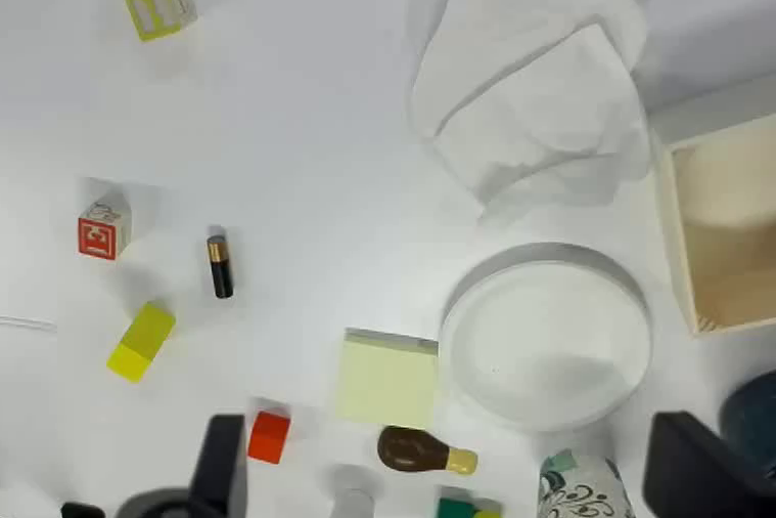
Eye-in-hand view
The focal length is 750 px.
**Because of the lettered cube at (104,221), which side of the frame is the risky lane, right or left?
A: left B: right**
A

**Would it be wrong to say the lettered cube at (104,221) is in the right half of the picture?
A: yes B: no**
A

